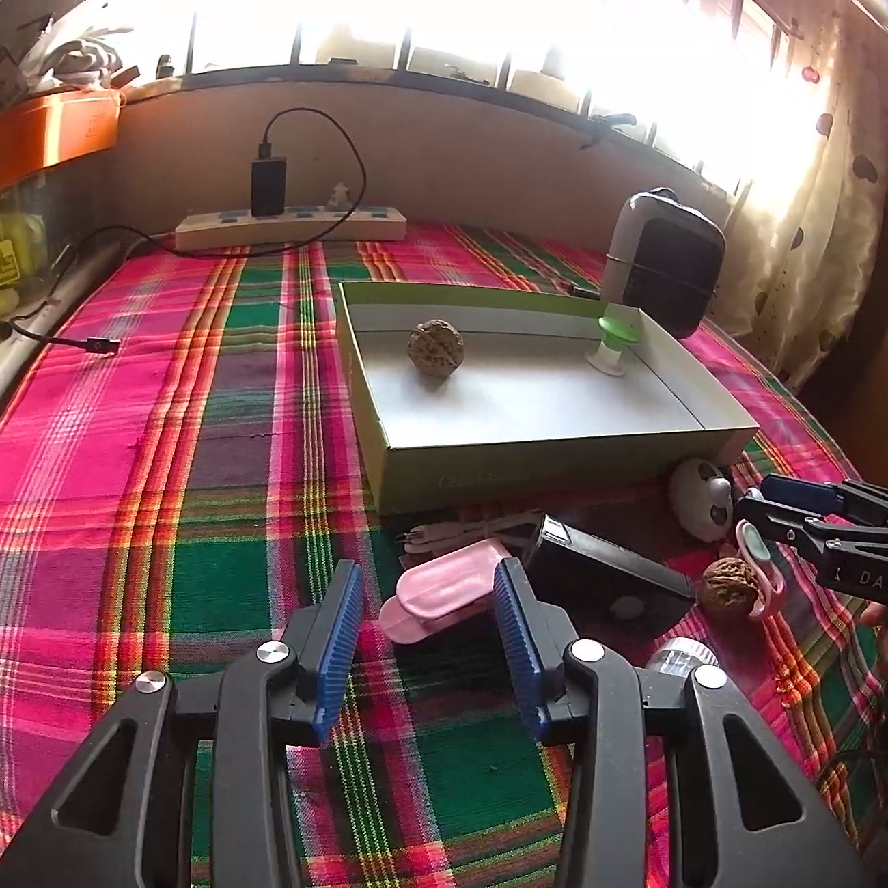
If the only one of the pink clip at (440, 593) and the walnut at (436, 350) left unmoved is the one nearest the lens, is the pink clip left unmoved? -> Yes
To focus on the pink clip instead of the walnut, should a photographer set the lens nearer or farther? -> Nearer
